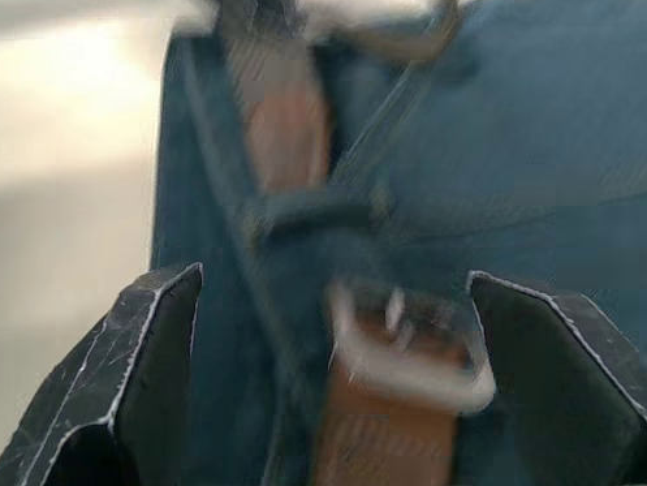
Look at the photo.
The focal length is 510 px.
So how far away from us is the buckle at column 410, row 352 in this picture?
Approximately 13.7 cm
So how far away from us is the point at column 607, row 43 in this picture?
Approximately 24.1 cm
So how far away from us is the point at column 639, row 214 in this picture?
Approximately 17.7 cm
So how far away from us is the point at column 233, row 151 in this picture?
Approximately 20.7 cm
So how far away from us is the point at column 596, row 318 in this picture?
Approximately 7.6 cm
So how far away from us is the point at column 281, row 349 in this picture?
Approximately 15.4 cm
